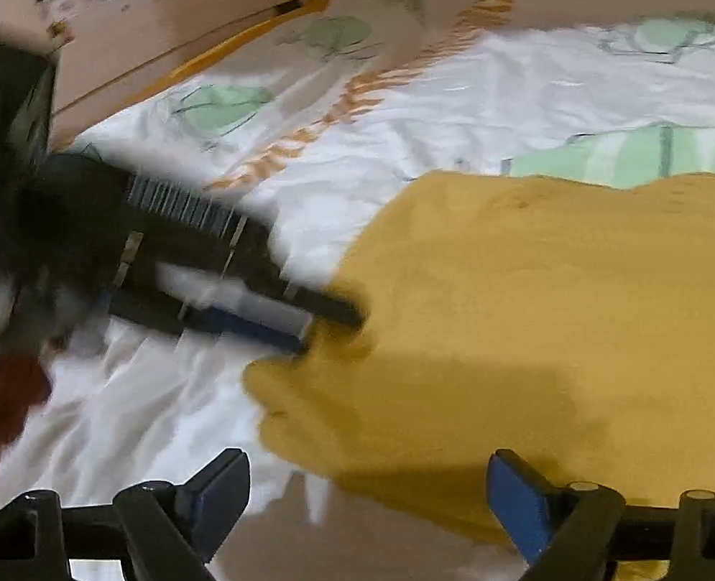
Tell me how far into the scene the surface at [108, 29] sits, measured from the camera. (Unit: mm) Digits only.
839

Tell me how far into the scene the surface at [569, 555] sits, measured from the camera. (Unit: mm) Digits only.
66

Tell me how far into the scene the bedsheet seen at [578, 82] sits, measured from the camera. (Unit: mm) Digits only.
493

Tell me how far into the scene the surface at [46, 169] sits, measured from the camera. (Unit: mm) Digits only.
133

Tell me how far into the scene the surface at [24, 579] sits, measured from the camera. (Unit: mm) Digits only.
53

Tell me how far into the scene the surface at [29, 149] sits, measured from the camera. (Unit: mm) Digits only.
150

